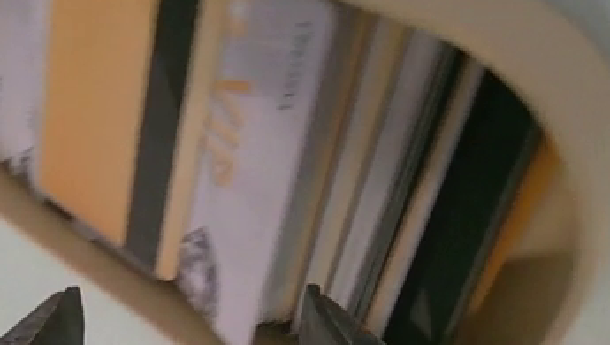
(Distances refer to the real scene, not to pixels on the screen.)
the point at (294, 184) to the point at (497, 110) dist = 4.1 cm.
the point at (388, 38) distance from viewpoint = 14.5 cm.
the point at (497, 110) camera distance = 15.1 cm.
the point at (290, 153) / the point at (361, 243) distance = 2.8 cm.
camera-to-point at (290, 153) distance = 15.6 cm.
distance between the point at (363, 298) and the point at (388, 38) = 6.2 cm.
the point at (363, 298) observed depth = 17.7 cm.
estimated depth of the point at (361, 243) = 17.0 cm.
